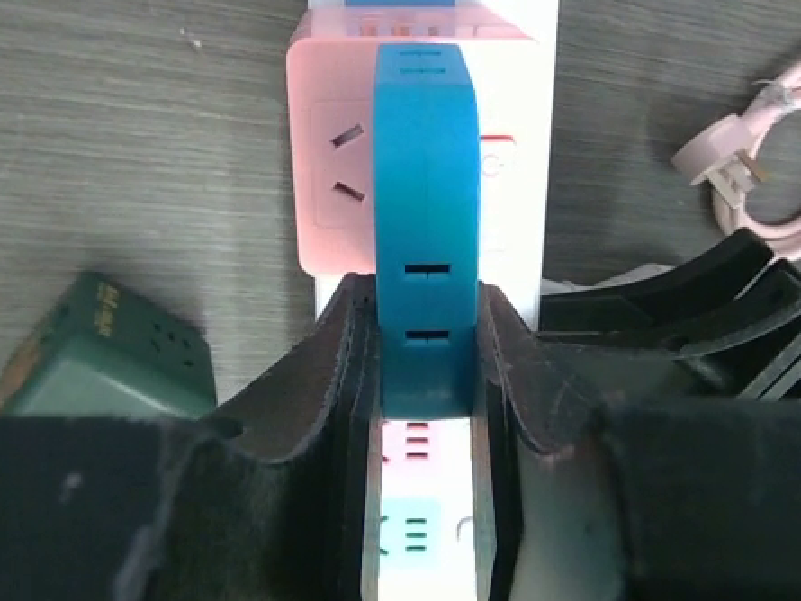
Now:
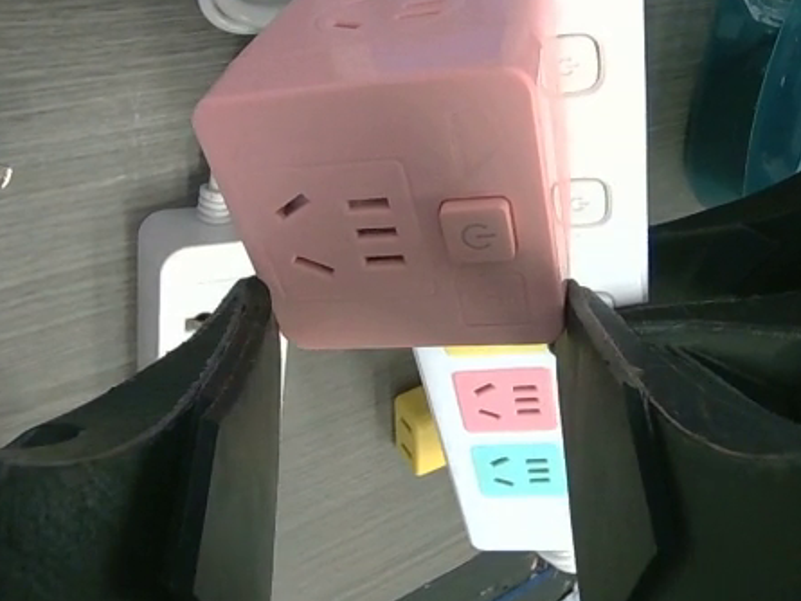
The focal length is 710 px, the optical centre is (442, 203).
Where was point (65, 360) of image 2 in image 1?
hidden
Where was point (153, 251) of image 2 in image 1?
hidden
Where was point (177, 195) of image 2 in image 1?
hidden
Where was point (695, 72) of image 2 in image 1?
hidden
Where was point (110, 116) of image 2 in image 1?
hidden
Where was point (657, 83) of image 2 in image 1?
hidden
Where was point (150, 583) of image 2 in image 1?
on the gripper
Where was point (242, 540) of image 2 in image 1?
on the gripper
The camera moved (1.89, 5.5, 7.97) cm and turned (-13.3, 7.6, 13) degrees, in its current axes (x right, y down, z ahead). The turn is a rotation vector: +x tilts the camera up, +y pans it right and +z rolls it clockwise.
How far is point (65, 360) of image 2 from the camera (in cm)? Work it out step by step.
In image 1: hidden, so can't triangulate
Depth ≈ 26.0 cm
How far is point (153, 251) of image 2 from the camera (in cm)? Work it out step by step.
In image 1: hidden, so can't triangulate
Depth ≈ 24.3 cm
